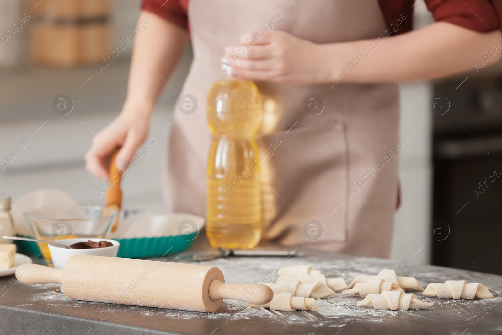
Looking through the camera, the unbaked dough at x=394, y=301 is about 1.2 metres away.
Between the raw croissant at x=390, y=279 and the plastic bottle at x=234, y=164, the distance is 0.4 metres.
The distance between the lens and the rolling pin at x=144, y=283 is 1.2 metres.
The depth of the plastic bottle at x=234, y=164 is 1.5 metres.
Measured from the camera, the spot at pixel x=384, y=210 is 1.6 metres away.
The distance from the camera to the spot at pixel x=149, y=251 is 1.4 metres.
